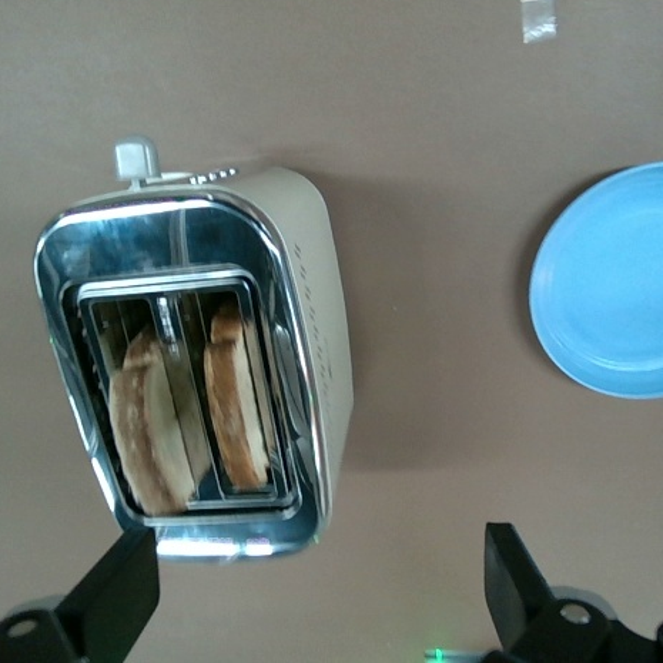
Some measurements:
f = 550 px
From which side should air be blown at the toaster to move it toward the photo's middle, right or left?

Left.

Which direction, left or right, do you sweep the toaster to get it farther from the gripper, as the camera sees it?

Left.

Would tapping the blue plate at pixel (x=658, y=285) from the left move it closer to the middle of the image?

No.

